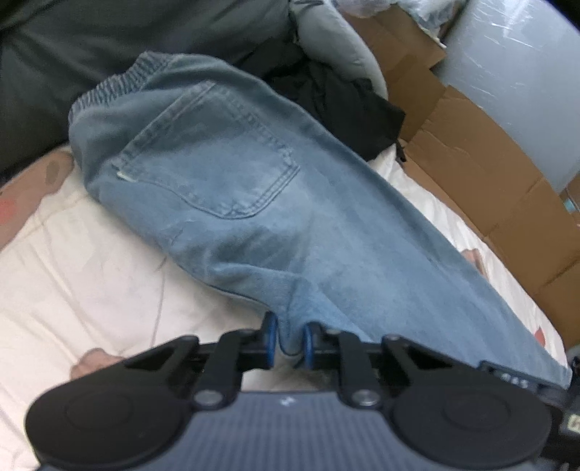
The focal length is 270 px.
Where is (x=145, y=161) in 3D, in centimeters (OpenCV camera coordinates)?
(-13.7, -9.3, 21.9)

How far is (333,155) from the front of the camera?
1.000 feet

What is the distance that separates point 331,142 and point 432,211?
0.863ft

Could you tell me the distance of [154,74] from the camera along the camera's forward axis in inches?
8.39

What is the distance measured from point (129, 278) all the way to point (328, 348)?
7.31 inches

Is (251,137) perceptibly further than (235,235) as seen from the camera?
Yes

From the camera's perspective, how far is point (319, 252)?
257mm

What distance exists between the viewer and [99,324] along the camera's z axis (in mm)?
175

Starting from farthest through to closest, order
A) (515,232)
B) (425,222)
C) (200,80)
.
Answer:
(515,232)
(425,222)
(200,80)

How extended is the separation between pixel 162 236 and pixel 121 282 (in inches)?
2.31

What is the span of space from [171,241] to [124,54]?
265 mm

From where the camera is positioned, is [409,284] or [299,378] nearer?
[299,378]

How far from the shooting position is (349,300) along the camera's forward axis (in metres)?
0.24

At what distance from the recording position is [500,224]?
541 mm

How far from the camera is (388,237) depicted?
302 millimetres

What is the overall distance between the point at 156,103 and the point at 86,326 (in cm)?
21.6

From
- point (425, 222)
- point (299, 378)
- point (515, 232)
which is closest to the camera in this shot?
point (299, 378)

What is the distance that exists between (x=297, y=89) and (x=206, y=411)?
43.3 centimetres

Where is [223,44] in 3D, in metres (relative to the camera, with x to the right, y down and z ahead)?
(-0.096, -0.320, 0.300)

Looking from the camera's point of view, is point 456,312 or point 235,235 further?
point 456,312

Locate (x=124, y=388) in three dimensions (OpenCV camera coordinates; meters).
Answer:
(-0.045, 0.035, 0.057)

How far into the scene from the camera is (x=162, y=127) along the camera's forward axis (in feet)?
0.72

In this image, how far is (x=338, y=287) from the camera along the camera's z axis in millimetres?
244
